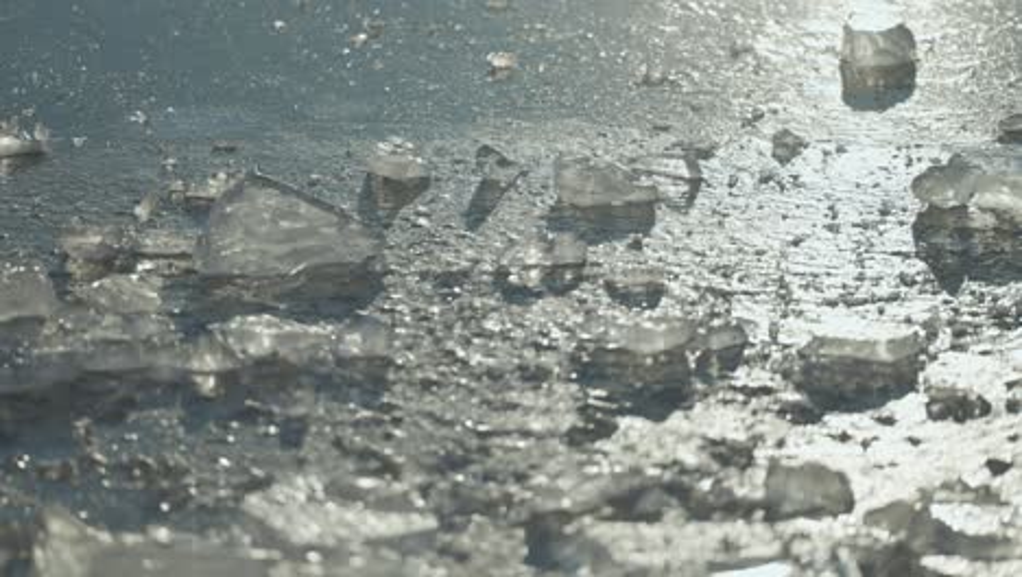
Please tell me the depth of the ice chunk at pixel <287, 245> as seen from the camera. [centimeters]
212.3

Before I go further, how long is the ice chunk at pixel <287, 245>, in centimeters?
16.0

